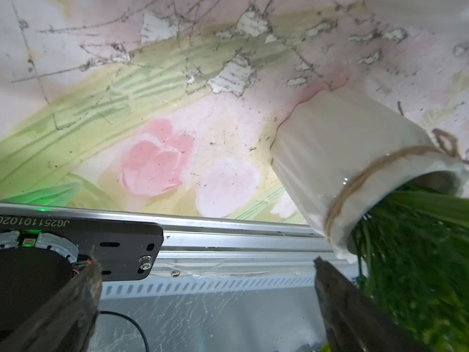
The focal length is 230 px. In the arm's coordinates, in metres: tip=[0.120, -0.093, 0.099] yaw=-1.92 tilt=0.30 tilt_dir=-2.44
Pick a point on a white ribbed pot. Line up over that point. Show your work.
White ribbed pot: pixel (345, 143)
Where the gripper would land: (177, 148)
Error right in the picture ≈ 0.092 m
Error up in the picture ≈ 0.021 m
Picture right, in the arm's axes = (cos(yaw), sin(yaw)) = (cos(-1.92), sin(-1.92)) = (-0.342, -0.940)
Picture up, in the arm's axes = (-sin(yaw), cos(yaw)) = (0.940, -0.342)
Move = error right * picture right + error up * picture up = 0.092 * (-0.342, -0.940) + 0.021 * (0.940, -0.342) = (-0.012, -0.094) m
Target = tip + move = (0.120, -0.093) + (-0.012, -0.094) = (0.108, -0.187) m
Length of the move = sqrt((-0.012)^2 + (-0.094)^2) = 0.095 m
Lined up already (within 0.02 m)? 0.095 >= 0.02, so no
